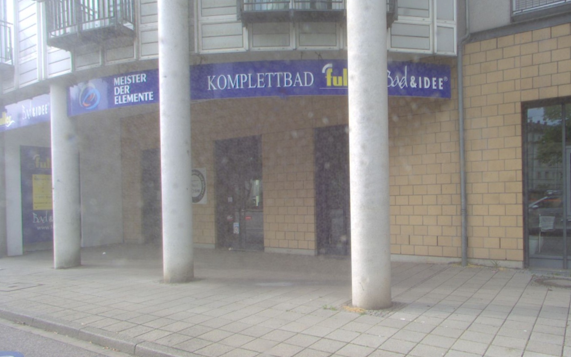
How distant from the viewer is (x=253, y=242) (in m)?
13.6

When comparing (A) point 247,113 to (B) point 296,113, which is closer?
(B) point 296,113

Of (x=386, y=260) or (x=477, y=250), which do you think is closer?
(x=386, y=260)

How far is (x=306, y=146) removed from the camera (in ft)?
33.4

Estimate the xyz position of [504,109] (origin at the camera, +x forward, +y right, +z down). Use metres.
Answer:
(7.45, 4.06, -1.23)

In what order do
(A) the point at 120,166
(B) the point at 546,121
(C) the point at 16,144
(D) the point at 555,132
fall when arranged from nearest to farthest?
1. (B) the point at 546,121
2. (D) the point at 555,132
3. (C) the point at 16,144
4. (A) the point at 120,166

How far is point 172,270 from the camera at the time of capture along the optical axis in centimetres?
727

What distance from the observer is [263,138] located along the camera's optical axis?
1104 centimetres

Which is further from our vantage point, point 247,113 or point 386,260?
point 247,113

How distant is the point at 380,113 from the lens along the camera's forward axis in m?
5.06

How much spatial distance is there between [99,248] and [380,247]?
404 inches

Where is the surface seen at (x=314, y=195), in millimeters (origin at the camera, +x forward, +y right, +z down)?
(10048, 707, 394)

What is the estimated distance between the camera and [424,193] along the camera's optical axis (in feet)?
27.4

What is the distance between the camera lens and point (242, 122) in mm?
11526

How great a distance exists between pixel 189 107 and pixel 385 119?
382 centimetres

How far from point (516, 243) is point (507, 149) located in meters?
1.68

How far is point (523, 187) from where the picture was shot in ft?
23.7

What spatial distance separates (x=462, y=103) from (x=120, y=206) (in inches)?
455

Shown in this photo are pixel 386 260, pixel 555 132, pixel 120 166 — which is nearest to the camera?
pixel 386 260

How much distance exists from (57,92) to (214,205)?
4.53 metres

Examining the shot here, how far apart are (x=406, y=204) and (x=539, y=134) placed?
546 cm

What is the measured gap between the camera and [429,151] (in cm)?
831

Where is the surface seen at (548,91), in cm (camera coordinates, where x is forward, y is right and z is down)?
(701, 464, -148)
